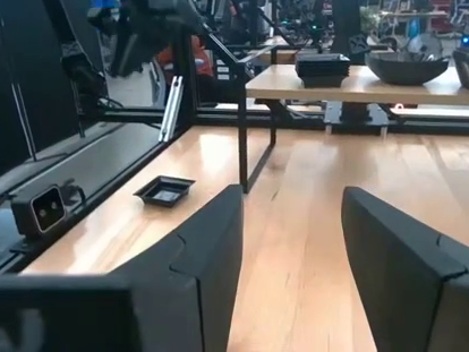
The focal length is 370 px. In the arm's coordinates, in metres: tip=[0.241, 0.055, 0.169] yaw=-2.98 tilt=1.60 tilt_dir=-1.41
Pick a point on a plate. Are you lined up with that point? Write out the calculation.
Plate: at (165, 189)
Where the gripper would land if lowered vertically: below the image
Gap right in the image ≈ -0.143 m
Gap up in the image ≈ 0.370 m
Image right, in the arm's axes = (cos(yaw), sin(yaw)) = (cos(-2.98), sin(-2.98)) = (-0.987, -0.161)
Image up, in the arm's axes = (-sin(yaw), cos(yaw)) = (0.161, -0.987)
Move = gap right × image right + gap up × image up = -0.143 × (-0.987, -0.161) + 0.370 × (0.161, -0.987) = (0.201, -0.342) m
Goal = tip + move = (0.241, 0.055) + (0.201, -0.342) = (0.442, -0.287) m
Length of the move = √(0.201² + (-0.342)²) = 0.397 m
Lined up (within 0.02 m)? 0.397 ≥ 0.02, so no
